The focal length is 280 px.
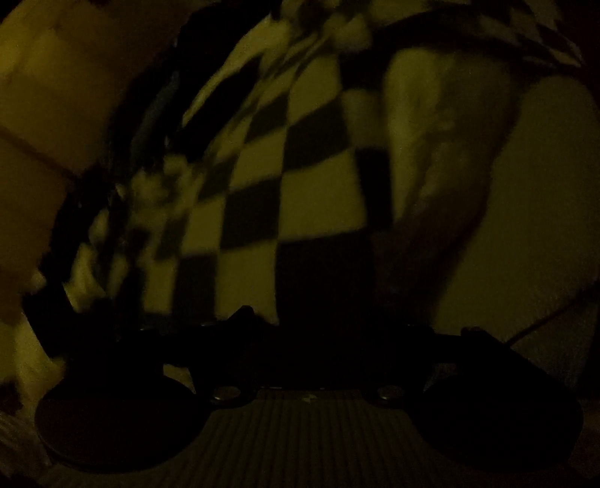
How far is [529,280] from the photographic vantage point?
4.89 inches

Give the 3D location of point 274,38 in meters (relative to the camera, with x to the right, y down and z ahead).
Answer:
(-0.049, -0.324, 0.349)

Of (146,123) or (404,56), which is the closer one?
(404,56)

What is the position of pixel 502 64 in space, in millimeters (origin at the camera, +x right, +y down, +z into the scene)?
(145, -132, 131)

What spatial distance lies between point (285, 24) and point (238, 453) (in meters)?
0.50

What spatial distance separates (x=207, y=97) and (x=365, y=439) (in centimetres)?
48.6

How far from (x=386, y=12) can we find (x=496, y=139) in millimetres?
131

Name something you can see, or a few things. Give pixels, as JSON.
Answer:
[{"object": "wall", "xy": [48, 94]}]

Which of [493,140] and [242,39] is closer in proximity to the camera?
[493,140]

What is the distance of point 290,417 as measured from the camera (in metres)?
0.05

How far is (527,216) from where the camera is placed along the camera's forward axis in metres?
0.13

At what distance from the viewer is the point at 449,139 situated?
0.14 metres

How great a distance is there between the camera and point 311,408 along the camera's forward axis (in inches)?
2.22

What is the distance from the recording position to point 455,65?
0.436 feet

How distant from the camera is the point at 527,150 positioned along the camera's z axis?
14.0 cm

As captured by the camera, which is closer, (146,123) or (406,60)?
(406,60)

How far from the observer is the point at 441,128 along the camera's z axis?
14.1 cm

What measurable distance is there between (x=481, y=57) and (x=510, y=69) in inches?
1.18
